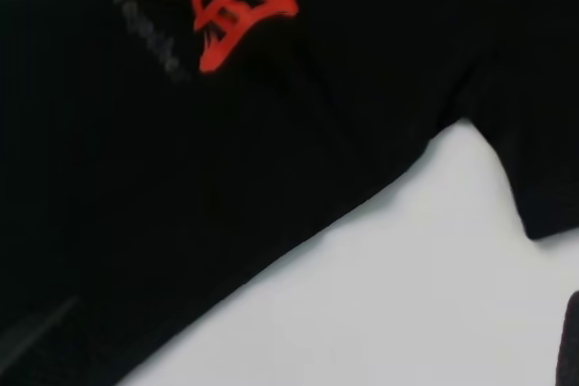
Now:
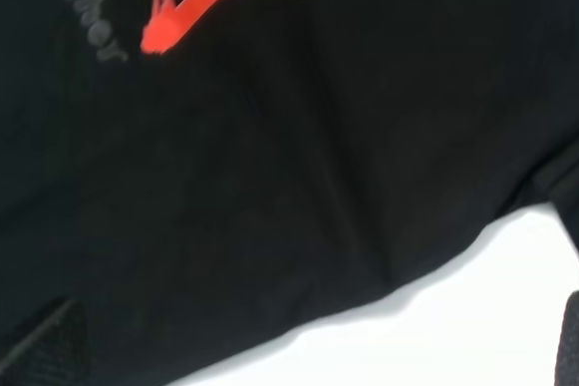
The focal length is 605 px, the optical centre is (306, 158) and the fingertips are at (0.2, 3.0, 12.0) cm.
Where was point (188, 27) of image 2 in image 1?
[228, 52]
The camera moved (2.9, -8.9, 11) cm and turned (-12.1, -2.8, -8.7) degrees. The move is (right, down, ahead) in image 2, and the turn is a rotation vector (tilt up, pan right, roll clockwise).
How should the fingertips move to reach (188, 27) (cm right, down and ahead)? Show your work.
Match in image 1: (228, 52)
Lens distortion: small
With the camera's turn undone = (228, 52) rotated by (12.1, 2.8, 8.7) degrees = (282, -95)
Disparity in y = -95 - 27 = -122 px
Pixels from centre = -95 - 158 = -253 px
Depth = (focal length × move down - pixels from centre × move ahead) / disparity = (605 × (-8.9) - (-253) × 11) / (-122) = (-5384.5 - (-2783)) / (-122) = -2601.5 / (-122) = 21.3 cm
Right of the camera = (x - centre x) × depth / focal length = (188 - 306) × 21.3 / 605 = -4.2 cm
Down from the camera = (y - centre y) × depth / focal length = (27 - 158) × 21.3 / 605 = -4.6 cm
From the fingertips = (right, down, depth) - fingertips = (-4.2, -4.6, 21.3) - (0.2, 3.0, 12.0) = (-4.4, -7.6, 9.3) cm
If I closed now, would that point be between the fingertips? no
